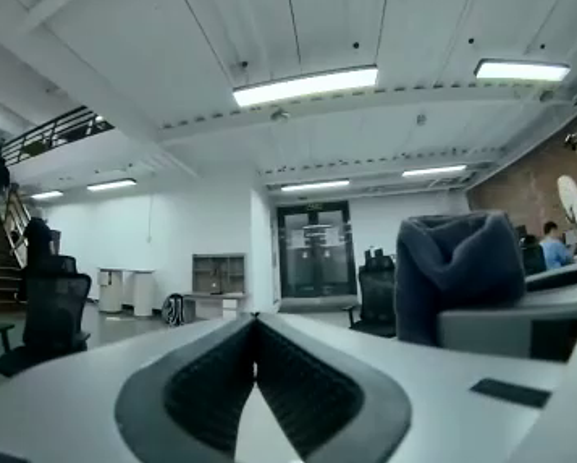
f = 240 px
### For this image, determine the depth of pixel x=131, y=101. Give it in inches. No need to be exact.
84 inches

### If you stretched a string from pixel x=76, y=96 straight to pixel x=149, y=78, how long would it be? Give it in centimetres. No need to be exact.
75 centimetres

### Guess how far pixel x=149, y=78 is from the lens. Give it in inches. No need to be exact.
74 inches

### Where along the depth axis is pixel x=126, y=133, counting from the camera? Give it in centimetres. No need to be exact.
235 centimetres

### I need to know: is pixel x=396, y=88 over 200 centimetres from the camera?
yep

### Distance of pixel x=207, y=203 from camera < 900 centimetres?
yep

